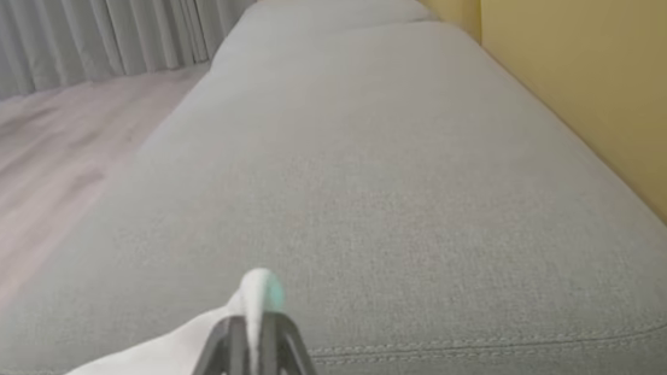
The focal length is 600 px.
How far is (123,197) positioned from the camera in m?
0.620

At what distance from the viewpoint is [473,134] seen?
24.75 inches

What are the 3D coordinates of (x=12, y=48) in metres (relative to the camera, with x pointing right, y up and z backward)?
(-1.906, 0.837, -3.478)

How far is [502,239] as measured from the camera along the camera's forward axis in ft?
1.451

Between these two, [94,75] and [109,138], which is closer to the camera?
[109,138]

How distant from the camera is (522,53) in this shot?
1.018 m

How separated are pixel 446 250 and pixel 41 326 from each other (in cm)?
30.9

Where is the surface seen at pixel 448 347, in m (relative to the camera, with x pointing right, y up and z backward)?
(0.072, -0.100, -0.373)

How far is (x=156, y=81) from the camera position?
3.220m

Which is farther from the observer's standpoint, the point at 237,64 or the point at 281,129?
the point at 237,64

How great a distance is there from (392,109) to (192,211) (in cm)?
29.2

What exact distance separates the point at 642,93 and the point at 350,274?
35.6 cm

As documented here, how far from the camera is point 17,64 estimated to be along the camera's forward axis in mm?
3519

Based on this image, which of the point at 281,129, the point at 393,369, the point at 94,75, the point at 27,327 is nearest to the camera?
the point at 393,369

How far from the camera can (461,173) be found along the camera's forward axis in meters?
0.543

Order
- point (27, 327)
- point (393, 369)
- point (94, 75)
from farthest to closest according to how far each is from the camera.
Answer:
point (94, 75) > point (27, 327) > point (393, 369)

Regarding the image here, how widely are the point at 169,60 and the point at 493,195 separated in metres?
3.315

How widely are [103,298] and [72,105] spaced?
2900 millimetres

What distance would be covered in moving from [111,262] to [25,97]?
350.9cm

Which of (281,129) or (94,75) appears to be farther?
(94,75)

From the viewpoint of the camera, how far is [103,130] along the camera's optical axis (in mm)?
2440

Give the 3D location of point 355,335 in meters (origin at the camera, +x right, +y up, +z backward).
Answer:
(0.015, -0.096, -0.381)

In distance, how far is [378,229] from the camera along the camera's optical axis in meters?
0.463
